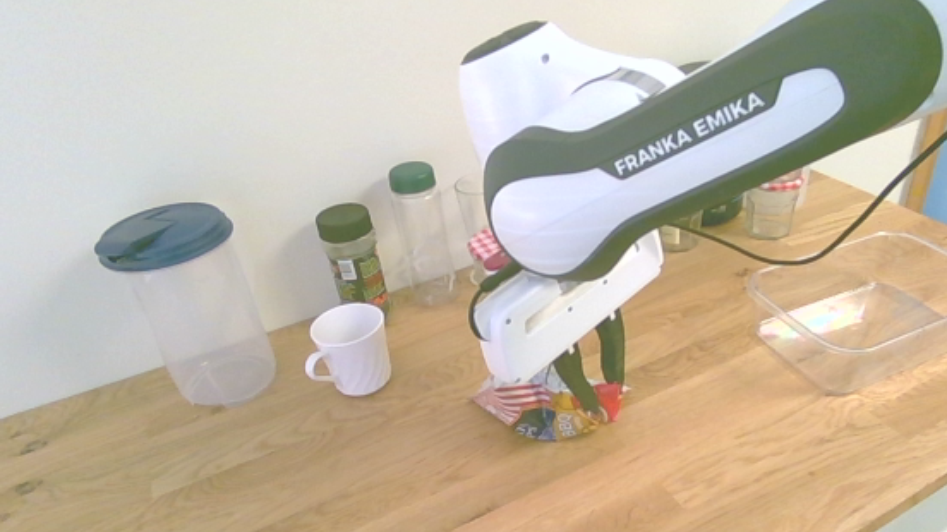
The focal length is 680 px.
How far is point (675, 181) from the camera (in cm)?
34.2
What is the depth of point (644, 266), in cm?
62.6
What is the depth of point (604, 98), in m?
0.413
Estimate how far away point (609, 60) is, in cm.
44.6
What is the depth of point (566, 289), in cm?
57.3
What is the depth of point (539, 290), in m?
0.550
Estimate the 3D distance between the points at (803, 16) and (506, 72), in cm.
21.9
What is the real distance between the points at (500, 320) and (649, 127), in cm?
23.6
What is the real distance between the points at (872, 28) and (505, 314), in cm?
32.7
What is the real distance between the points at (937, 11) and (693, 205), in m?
0.127
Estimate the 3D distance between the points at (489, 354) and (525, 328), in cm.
3.7
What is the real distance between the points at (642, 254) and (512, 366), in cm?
16.5
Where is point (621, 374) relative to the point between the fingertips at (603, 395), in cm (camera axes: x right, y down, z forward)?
1.8, -2.1, -0.9
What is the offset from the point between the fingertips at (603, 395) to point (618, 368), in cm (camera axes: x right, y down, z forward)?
1.4, -2.8, -1.4
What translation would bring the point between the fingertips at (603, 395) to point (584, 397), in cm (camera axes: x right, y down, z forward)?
-2.1, -0.1, -3.6
